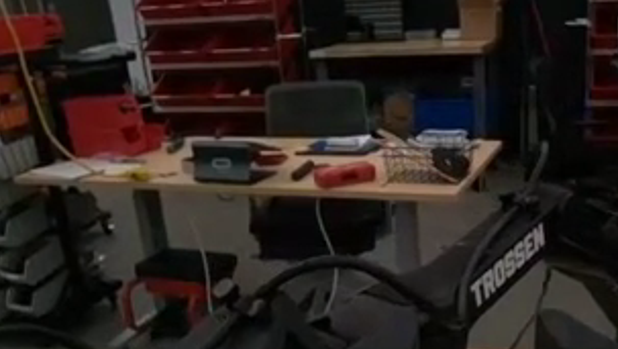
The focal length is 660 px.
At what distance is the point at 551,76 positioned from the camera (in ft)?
13.926

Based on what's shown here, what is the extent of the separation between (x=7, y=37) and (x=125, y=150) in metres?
0.596

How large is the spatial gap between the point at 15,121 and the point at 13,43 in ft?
1.013

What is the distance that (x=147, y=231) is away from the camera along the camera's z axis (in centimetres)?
311.7

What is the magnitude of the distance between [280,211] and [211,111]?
2.491 metres

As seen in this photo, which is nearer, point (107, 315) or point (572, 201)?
point (572, 201)

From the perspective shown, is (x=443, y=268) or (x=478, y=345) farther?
(x=478, y=345)

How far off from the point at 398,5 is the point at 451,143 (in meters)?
2.884

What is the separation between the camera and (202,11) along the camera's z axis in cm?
532.7

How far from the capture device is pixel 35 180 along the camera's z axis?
9.205ft

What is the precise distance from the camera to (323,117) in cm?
309.2

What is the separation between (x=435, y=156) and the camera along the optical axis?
229.7 centimetres

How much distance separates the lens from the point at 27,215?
10.145 feet

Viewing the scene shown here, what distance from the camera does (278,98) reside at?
10.643 feet

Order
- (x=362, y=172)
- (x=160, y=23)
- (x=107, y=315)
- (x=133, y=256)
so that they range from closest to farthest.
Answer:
(x=362, y=172), (x=107, y=315), (x=133, y=256), (x=160, y=23)

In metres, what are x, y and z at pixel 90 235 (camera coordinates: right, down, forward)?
(-1.070, 0.315, 3.496)

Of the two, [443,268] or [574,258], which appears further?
[574,258]

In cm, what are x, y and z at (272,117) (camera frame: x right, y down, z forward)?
(-15.8, -26.5, 322.6)

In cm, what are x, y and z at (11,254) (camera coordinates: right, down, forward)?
(-126.6, 35.3, 306.3)

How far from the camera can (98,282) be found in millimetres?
3407

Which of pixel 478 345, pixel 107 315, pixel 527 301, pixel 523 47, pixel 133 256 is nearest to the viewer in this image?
pixel 478 345

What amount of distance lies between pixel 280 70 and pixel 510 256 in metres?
4.765

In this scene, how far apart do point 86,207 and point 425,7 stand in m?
2.946
